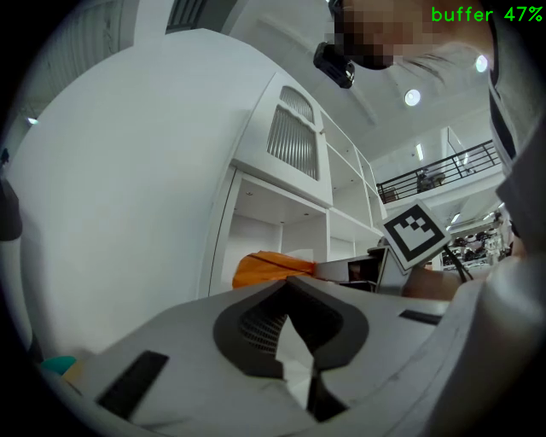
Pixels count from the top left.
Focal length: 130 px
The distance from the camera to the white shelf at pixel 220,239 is 19 cm.
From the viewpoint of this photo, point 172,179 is 31 cm away.
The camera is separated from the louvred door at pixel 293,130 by 33 cm.
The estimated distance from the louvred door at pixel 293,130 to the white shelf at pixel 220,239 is 34 cm.
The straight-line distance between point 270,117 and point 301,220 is 32 cm.
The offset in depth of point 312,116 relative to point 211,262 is 24 cm.
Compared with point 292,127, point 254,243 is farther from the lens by 13 cm.
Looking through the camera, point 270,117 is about 28 cm away.
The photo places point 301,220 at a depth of 43 cm.
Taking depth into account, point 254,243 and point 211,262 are 29 cm apart.
